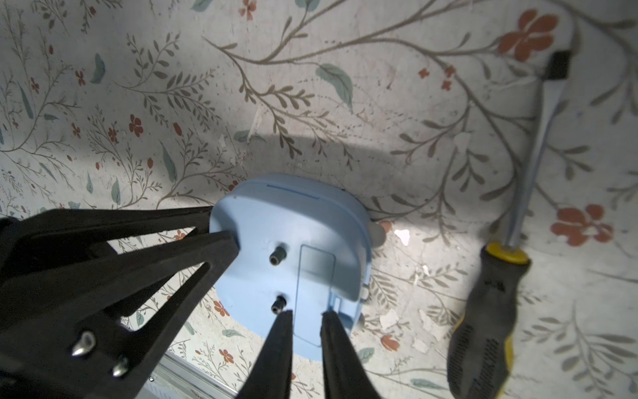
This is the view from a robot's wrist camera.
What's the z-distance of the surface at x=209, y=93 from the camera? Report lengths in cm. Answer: Approximately 14.7 centimetres.
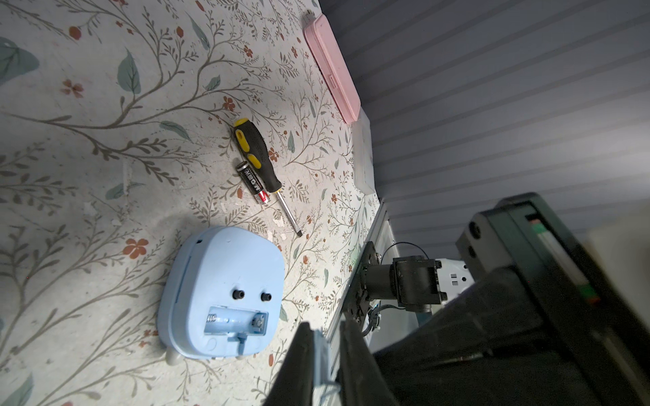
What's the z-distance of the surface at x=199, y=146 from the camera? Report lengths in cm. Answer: Approximately 20.9 centimetres.
